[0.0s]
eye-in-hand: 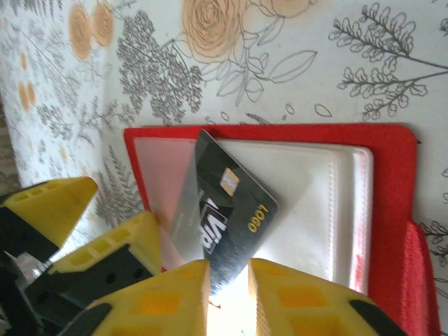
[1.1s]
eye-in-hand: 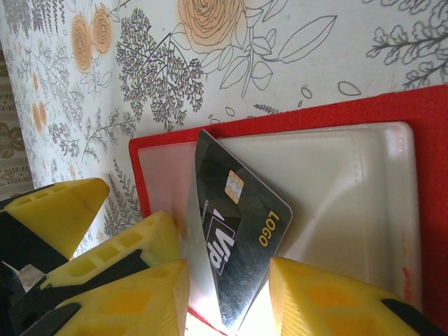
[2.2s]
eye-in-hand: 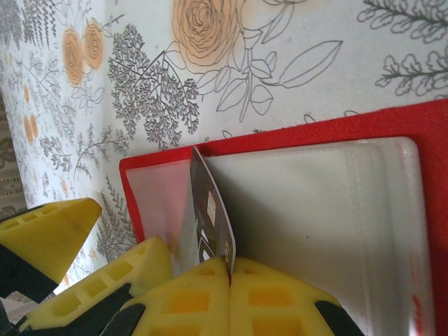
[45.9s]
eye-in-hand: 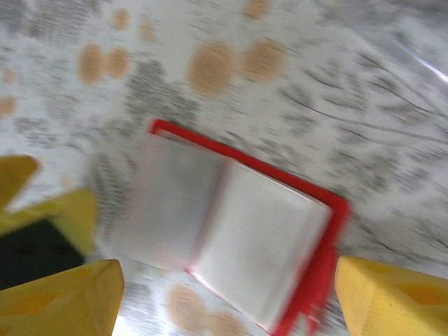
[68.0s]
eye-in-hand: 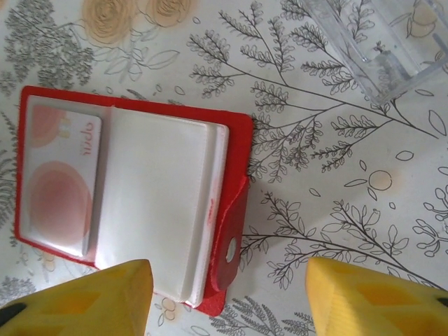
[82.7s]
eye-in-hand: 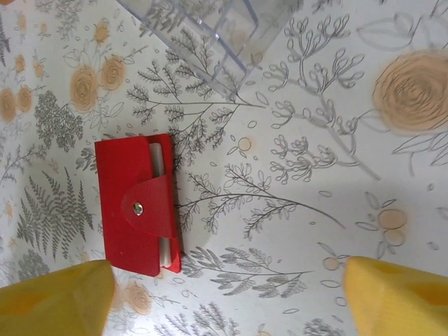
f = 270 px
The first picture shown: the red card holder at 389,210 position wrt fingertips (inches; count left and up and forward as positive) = -2.0, 0.9, 0.1
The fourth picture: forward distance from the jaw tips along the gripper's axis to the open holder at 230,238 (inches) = 3.6
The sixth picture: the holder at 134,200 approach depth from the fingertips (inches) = 4.2
